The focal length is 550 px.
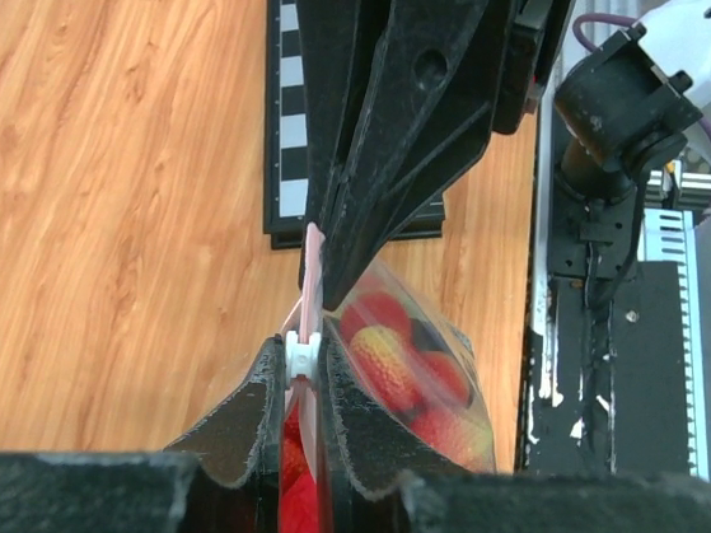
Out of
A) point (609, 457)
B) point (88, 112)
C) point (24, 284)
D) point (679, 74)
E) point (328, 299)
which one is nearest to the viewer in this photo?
point (328, 299)

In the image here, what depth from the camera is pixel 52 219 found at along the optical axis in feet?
1.790

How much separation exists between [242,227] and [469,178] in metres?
0.221

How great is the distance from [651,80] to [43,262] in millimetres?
543

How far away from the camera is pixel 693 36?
1.218ft

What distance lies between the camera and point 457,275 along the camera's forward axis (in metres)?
0.497

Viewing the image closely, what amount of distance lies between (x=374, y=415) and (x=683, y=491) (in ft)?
0.199

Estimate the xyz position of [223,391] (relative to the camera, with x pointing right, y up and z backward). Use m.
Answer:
(-0.116, -0.109, -0.469)

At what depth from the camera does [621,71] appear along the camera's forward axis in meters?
0.395

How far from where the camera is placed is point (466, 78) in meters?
0.157

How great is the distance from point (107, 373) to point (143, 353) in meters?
0.037

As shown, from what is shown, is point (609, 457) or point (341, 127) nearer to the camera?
point (341, 127)

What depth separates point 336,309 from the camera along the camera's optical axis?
17.4 cm

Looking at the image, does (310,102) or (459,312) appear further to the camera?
(459,312)

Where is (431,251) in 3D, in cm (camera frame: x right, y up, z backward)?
(6.8, 1.3, -50.7)

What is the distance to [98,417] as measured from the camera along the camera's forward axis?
1.527 ft

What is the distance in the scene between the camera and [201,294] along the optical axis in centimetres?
50.4

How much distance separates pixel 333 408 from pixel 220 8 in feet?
2.139

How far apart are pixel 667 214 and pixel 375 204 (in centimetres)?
44.1

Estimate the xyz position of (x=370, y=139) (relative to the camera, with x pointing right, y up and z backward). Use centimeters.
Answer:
(0.4, 3.3, -14.5)

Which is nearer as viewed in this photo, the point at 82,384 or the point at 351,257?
the point at 351,257

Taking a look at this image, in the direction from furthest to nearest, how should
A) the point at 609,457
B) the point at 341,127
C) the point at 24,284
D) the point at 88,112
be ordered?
the point at 88,112 → the point at 24,284 → the point at 609,457 → the point at 341,127

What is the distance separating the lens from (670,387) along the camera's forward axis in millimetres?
447
